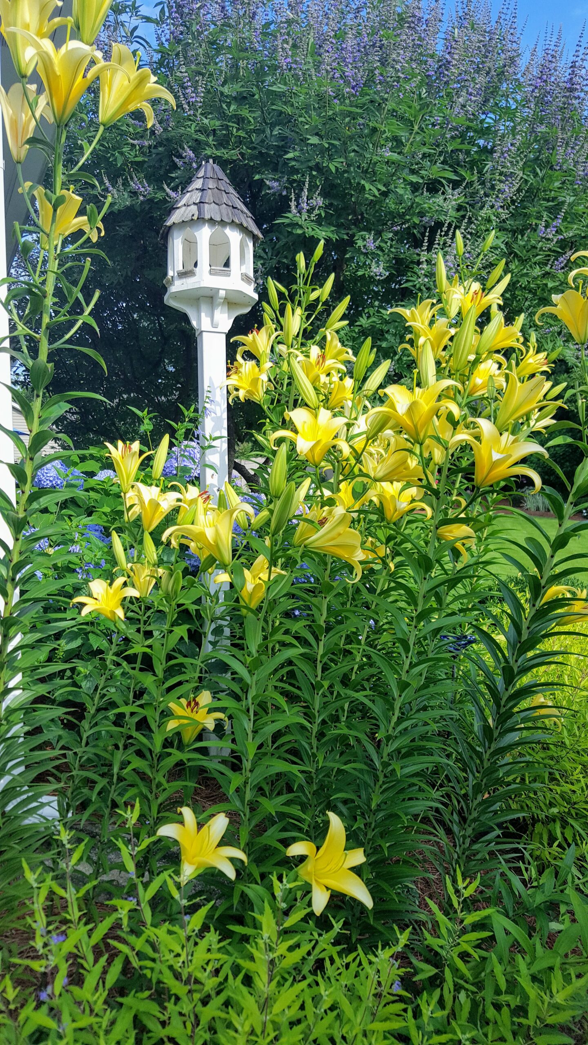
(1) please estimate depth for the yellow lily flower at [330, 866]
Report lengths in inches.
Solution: That's 58.4 inches.
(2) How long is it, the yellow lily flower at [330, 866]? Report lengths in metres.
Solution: Around 0.191 metres, longest side.
